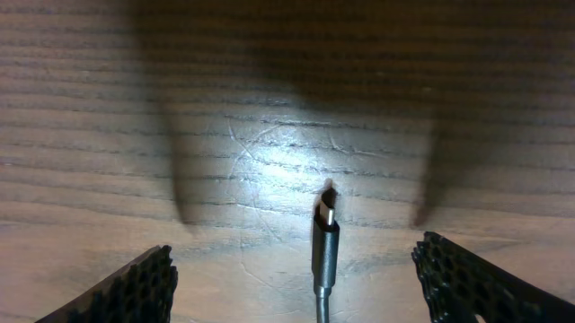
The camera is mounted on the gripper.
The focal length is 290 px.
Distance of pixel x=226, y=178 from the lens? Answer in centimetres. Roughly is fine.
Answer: 10
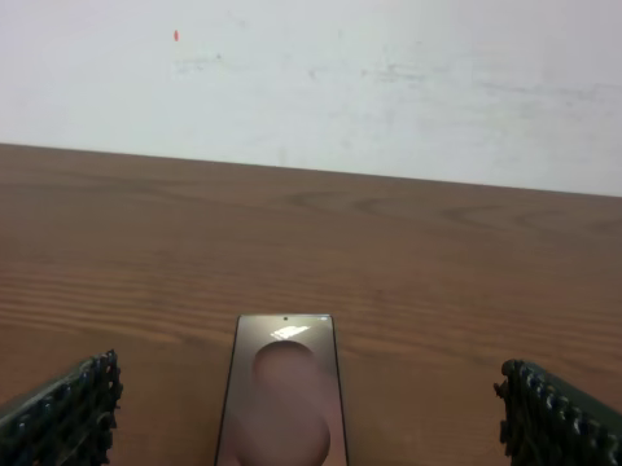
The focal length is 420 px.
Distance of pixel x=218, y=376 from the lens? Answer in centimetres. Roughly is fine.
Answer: 29
